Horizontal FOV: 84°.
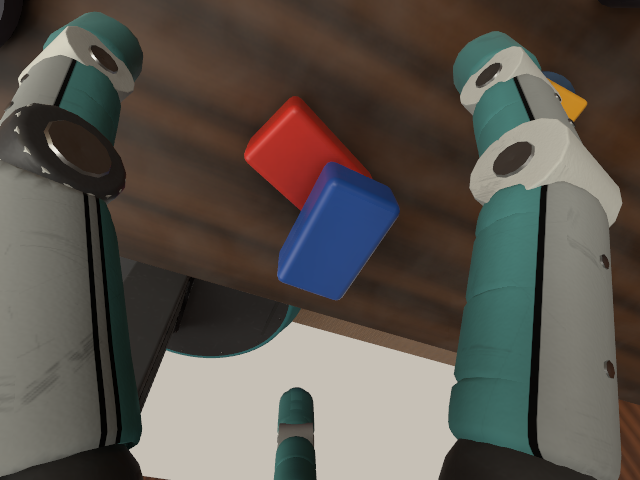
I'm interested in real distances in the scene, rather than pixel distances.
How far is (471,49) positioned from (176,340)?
1157 mm

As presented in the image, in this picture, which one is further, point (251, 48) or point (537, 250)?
point (251, 48)

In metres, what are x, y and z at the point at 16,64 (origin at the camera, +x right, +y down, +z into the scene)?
(-0.163, -0.094, 0.191)

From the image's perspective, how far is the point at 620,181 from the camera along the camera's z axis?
0.245 meters

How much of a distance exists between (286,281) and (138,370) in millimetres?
543

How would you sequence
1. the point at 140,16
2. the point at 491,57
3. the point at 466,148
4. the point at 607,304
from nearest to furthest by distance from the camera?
the point at 607,304, the point at 491,57, the point at 140,16, the point at 466,148

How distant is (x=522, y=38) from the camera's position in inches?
7.65

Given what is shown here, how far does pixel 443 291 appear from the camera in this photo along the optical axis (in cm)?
29.4

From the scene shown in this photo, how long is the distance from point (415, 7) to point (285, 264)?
15.2cm

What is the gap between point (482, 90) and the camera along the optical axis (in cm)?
8.3

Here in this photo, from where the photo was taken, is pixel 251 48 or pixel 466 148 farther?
pixel 466 148

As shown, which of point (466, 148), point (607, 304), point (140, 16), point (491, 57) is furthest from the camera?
point (466, 148)

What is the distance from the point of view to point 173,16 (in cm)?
18.2

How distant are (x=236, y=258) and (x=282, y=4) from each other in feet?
0.541

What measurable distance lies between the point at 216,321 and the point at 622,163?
3.284 feet

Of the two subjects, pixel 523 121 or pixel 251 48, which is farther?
pixel 251 48

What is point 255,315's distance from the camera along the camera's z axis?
1043 millimetres

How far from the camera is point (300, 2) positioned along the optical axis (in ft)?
0.595

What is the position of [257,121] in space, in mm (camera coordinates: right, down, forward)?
(-37, -71, 213)

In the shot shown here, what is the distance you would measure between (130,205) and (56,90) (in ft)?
0.635

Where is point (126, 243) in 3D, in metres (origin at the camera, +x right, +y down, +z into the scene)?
(-0.139, 0.003, 0.256)

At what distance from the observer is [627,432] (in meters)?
1.423

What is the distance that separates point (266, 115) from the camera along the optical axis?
0.693 ft
